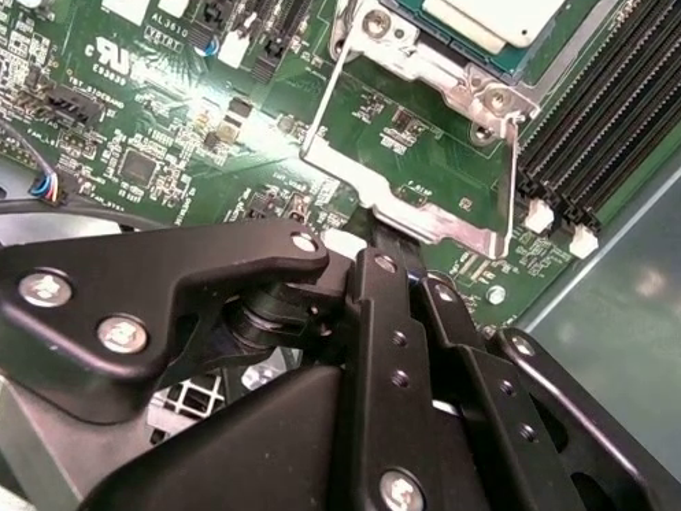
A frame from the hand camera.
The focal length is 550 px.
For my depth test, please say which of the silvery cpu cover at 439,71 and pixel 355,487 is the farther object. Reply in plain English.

Comparing pixel 355,487 and the silvery cpu cover at 439,71, the more distant object is the silvery cpu cover at 439,71.

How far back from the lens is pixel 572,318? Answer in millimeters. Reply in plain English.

Measured from the camera, pixel 572,318 is 205 mm away.

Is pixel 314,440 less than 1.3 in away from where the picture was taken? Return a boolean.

False

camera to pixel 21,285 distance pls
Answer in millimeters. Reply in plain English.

Along the camera's viewing axis, pixel 21,285 is 70 mm out.

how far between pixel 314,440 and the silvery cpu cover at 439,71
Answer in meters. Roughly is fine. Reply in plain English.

As the crow flies, pixel 314,440 to the silvery cpu cover at 439,71 is 0.13 m.

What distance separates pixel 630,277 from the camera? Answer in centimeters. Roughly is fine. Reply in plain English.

Along the camera's viewing axis, pixel 630,277 is 19 cm out.

